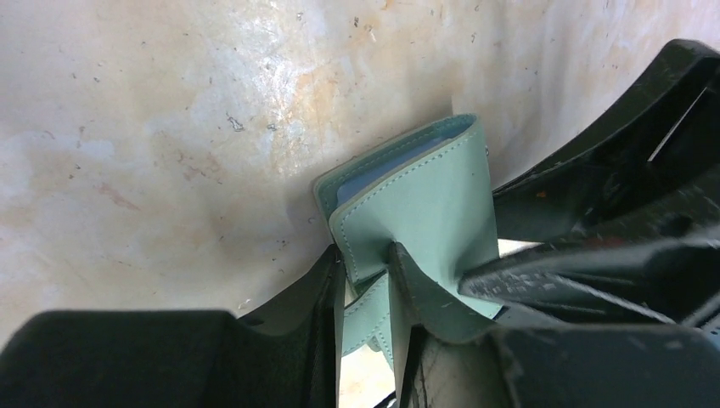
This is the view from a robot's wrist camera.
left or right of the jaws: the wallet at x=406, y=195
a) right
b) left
a
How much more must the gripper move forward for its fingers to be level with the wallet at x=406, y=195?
1.0 centimetres
